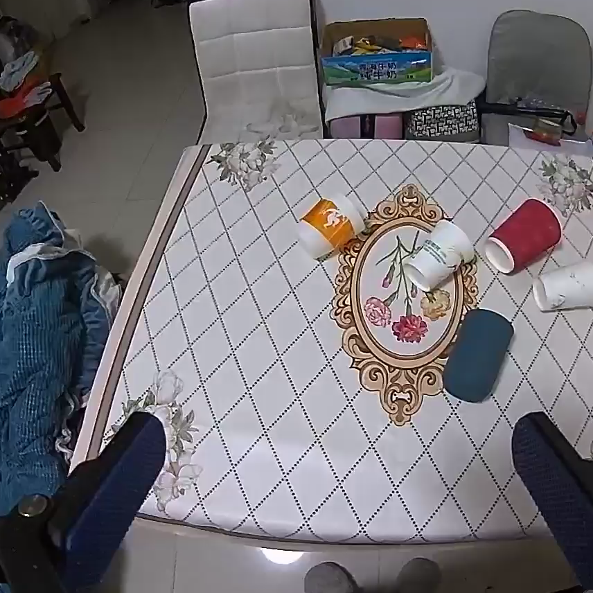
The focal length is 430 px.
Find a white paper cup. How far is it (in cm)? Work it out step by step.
Location: (445, 248)
Endpoints: (412, 283), (464, 232)
Size in pixels = sqrt((464 - 412)^2 + (283 - 232)^2) = 73 px
Physical size ≈ 10.6 cm
Depth = focal length * physical size / size in pixels = 430 * 10.6 / 73 = 62.4 cm
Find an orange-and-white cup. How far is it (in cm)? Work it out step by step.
Location: (338, 217)
Endpoints: (316, 203), (346, 243)
Size in pixels = sqrt((346 - 316)^2 + (243 - 203)^2) = 50 px
Physical size ≈ 7.2 cm
Depth = focal length * physical size / size in pixels = 430 * 7.2 / 50 = 61.9 cm
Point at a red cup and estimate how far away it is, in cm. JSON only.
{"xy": [530, 233], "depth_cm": 57.4}
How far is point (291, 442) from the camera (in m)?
0.503
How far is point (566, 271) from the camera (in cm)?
54.2
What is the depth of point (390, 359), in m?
0.555
